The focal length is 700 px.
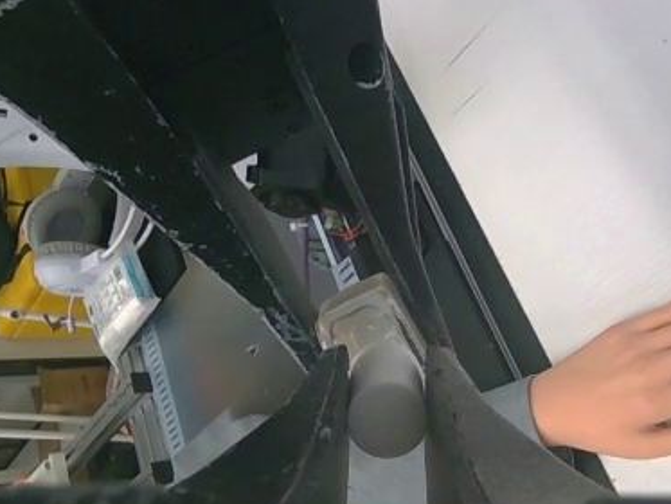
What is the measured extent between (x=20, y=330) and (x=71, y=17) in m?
2.659

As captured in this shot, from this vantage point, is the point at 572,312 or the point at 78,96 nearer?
the point at 78,96

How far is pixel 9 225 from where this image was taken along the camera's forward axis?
253.4 cm

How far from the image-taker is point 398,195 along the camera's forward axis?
0.508 feet

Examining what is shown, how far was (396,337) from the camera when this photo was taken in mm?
150

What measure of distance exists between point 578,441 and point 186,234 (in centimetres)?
37.1

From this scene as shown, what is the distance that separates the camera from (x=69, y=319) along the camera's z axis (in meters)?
2.466

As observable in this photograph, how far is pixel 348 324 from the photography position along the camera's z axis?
0.520 ft

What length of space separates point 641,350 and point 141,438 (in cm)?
70.6

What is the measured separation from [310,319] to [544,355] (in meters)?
0.376

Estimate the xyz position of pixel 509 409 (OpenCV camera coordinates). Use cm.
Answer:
(12.0, 10.8, 46.8)

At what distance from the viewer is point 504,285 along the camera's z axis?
1.756 ft

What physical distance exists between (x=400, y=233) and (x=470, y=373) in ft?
1.354

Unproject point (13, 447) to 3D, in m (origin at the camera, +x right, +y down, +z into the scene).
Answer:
(-1.191, 0.727, 2.675)

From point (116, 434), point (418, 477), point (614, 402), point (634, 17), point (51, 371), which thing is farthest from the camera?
point (51, 371)

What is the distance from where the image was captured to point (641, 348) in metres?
0.419

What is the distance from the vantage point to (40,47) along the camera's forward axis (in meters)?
0.119

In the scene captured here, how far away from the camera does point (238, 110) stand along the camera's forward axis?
0.169m

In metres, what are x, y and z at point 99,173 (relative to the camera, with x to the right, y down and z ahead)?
(-0.045, -0.015, 0.139)

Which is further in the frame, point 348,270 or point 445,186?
point 348,270

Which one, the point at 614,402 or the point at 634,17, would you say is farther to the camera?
the point at 634,17

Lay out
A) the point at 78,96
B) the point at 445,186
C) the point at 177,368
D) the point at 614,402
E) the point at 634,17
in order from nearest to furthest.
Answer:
the point at 78,96, the point at 614,402, the point at 634,17, the point at 445,186, the point at 177,368

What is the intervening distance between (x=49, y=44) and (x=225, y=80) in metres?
0.046
